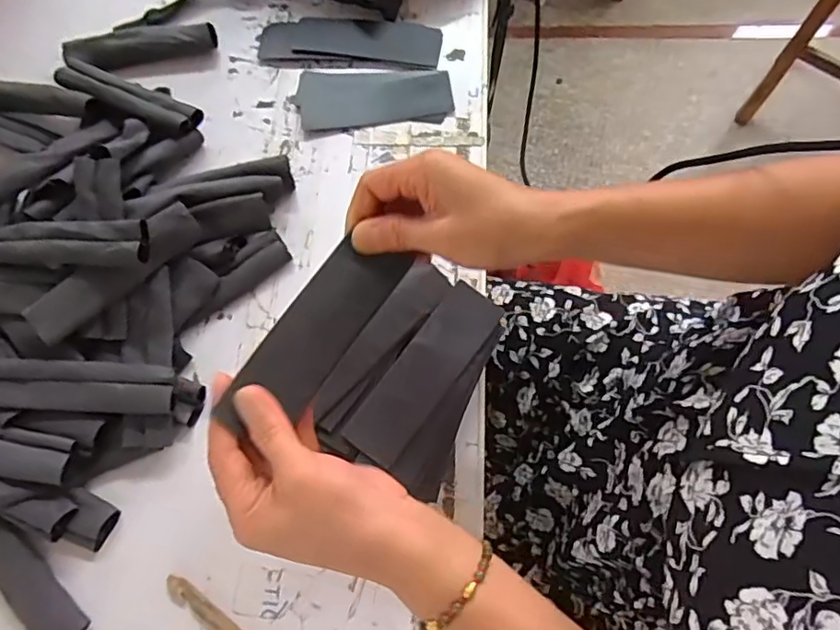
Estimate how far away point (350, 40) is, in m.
0.583
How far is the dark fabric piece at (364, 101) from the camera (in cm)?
57.0
